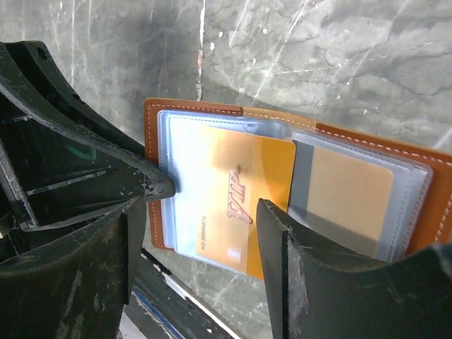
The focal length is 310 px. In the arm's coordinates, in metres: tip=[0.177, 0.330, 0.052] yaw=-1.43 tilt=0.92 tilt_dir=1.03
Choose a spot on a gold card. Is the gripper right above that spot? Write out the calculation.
Gold card: pixel (247, 162)
Going straight down, the gripper lands at: (236, 191)
Gap right in the picture ≈ 0.006 m
Gap up in the picture ≈ 0.018 m
Picture right, in the arm's axes = (cos(yaw), sin(yaw)) = (cos(-1.43), sin(-1.43)) = (0.140, -0.990)
Picture up, in the arm's axes = (-sin(yaw), cos(yaw)) = (0.990, 0.140)
Move = gap right × picture right + gap up × picture up = 0.006 × (0.140, -0.990) + 0.018 × (0.990, 0.140) = (0.019, -0.003) m
Target = tip + move = (0.177, 0.330) + (0.019, -0.003) = (0.196, 0.327) m
Distance to move = √(0.019² + (-0.003)²) = 0.019 m
Lined up (within 0.02 m)? 0.019 < 0.02, so yes
